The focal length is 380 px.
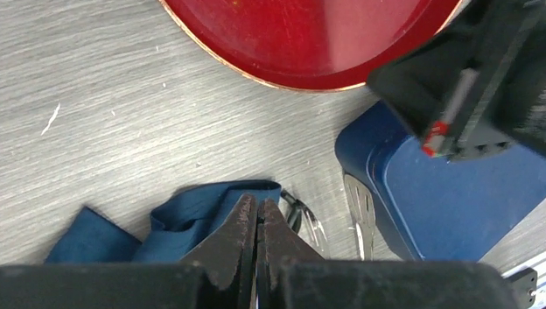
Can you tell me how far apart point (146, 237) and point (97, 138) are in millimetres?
94

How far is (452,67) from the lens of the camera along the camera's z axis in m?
0.215

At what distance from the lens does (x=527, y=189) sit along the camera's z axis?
1.264 ft

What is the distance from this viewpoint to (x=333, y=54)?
1.075 ft

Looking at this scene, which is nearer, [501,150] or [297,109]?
[501,150]

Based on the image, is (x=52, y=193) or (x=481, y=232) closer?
(x=52, y=193)

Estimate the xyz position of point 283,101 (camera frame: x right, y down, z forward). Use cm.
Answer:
(0.9, -4.6, 32.7)

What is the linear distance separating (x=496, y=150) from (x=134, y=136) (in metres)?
0.244

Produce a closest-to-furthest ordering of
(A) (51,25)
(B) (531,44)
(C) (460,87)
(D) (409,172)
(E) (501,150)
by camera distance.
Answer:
(B) (531,44) → (C) (460,87) → (E) (501,150) → (A) (51,25) → (D) (409,172)

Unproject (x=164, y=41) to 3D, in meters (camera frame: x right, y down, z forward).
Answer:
(-0.080, -0.083, 0.276)

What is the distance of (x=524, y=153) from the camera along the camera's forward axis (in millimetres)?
368

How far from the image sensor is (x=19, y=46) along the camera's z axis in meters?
0.243

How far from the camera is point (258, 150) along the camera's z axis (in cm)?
33.2

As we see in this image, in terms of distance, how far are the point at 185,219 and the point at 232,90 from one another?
0.112 m

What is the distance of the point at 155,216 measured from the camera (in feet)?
1.011

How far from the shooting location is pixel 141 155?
29.5cm

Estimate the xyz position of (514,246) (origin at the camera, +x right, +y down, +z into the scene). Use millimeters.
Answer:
(330, 126, 522)

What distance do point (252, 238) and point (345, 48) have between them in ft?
0.873

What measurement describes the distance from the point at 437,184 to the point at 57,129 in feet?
1.018

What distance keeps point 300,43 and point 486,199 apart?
0.759 feet

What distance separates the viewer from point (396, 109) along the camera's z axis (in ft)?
0.820

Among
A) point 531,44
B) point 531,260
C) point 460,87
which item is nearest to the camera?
point 531,44

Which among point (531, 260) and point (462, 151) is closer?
point (462, 151)
